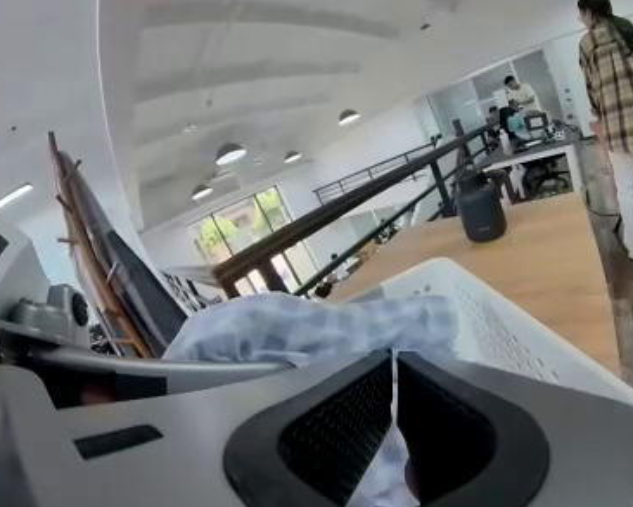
(1) If I'm looking through this camera, how far away is pixel (225, 211)?
(1) 13.3 m
(2) 3.0 m
(3) 1.5 m
(4) 6.4 m
Solution: (4)
(2) Could you estimate how far pixel (523, 18) is from the camera?
(1) 5.7 m
(2) 12.2 m
(3) 2.7 m
Solution: (3)
(3) How far away from the viewer does pixel (559, 244) sit?
(1) 0.2 m
(2) 0.4 m
(3) 1.0 m
Solution: (2)
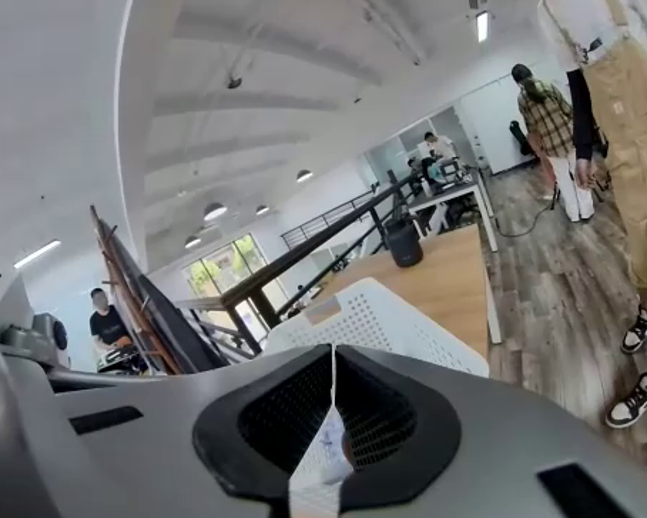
(4) If I'm looking through this camera, how far away is pixel (228, 54)?
(1) 21.0 m
(2) 4.4 m
(3) 9.6 m
(4) 2.0 m
Solution: (4)
(5) Could you estimate how far pixel (476, 92) is from the camera?
(1) 10.2 m
(2) 3.5 m
(3) 5.9 m
Solution: (2)
(6) How far away from the viewer does pixel (170, 308) sit?
(1) 1.7 m
(2) 1.0 m
Solution: (2)
